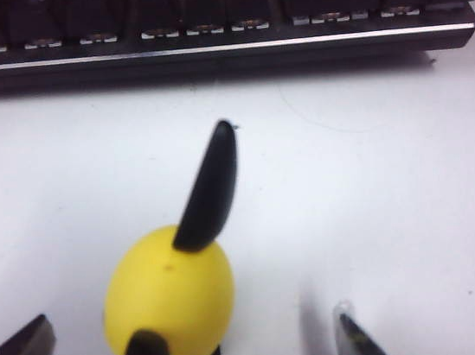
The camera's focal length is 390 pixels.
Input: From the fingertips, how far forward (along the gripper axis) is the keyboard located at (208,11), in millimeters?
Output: approx. 110 mm
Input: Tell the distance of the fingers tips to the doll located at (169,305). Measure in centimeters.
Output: approx. 2 cm
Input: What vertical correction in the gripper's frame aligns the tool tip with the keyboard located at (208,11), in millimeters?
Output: up: 51 mm
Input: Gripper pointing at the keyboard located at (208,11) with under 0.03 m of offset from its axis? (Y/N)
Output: N
